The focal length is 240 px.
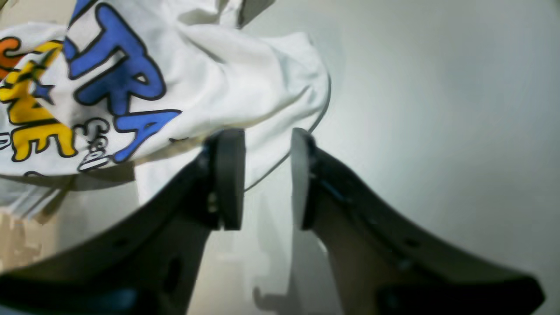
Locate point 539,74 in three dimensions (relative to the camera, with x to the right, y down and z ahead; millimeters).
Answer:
(173, -56, 157)

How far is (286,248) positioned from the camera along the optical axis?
7.47 inches

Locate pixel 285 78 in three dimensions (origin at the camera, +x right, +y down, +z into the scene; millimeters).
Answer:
(4, -64, 195)

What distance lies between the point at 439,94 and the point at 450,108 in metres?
0.01

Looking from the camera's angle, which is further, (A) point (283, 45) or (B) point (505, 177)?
(A) point (283, 45)

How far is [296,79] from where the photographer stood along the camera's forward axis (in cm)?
19.7

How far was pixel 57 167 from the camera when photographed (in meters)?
0.21

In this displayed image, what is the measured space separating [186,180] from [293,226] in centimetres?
12.6

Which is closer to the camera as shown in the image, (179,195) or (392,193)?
(179,195)

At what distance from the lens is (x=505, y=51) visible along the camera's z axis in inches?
6.49

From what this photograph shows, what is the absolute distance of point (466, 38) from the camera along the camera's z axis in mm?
174

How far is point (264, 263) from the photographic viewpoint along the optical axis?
0.19m

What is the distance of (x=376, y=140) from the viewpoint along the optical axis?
0.18m

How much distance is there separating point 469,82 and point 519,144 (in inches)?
2.03

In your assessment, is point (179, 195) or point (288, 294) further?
point (288, 294)

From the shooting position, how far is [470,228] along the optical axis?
15.5 centimetres

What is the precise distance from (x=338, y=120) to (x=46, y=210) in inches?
13.61

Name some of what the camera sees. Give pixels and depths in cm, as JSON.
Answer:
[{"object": "t-shirt", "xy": [245, 87], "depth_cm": 20.4}]
